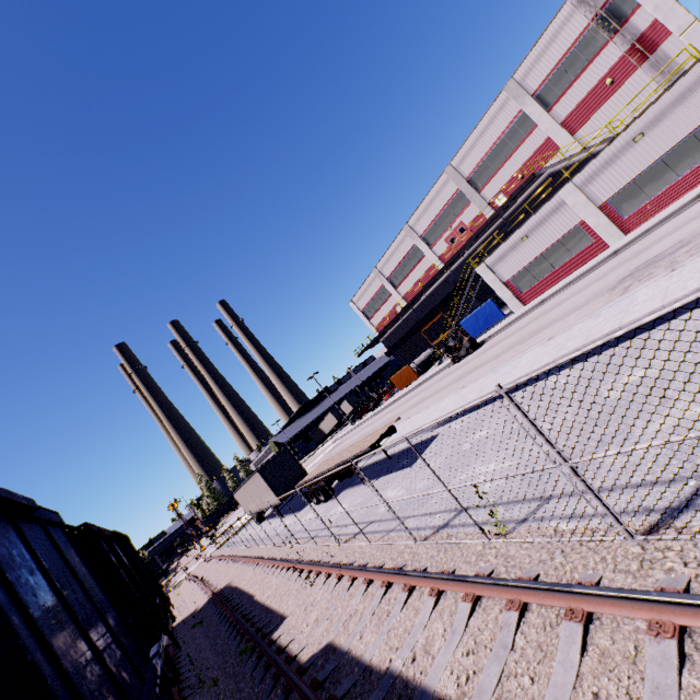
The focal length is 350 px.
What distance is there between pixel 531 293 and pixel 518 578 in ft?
90.4

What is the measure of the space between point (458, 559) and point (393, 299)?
44183 millimetres

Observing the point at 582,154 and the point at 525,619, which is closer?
the point at 525,619

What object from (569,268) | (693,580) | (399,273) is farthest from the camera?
(399,273)

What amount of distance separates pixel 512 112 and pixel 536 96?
1935 mm

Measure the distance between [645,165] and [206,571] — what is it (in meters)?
40.6

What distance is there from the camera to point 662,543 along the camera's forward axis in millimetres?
3486

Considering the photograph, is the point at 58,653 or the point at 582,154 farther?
the point at 582,154

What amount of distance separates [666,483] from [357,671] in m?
4.82

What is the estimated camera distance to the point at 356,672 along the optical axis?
502 centimetres

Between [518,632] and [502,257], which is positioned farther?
[502,257]

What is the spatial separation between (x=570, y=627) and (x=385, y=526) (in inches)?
253

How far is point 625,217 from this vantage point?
21828 millimetres

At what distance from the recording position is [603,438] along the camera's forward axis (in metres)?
6.25

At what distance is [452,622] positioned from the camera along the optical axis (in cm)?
455

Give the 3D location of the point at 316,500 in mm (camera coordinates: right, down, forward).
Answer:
(-1896, 8547, 19891)

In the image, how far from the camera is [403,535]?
805 cm

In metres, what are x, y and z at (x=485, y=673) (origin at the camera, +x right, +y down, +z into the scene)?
(1.39, 3.32, 3.59)

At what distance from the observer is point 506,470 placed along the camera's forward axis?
7352mm

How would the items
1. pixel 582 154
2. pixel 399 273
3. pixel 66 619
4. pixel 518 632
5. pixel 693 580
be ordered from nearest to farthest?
1. pixel 693 580
2. pixel 518 632
3. pixel 66 619
4. pixel 582 154
5. pixel 399 273

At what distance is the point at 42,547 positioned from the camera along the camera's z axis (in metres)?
4.86

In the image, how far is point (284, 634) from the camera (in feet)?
25.3

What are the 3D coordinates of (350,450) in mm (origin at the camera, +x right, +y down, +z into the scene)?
(27, 4986, 17438)
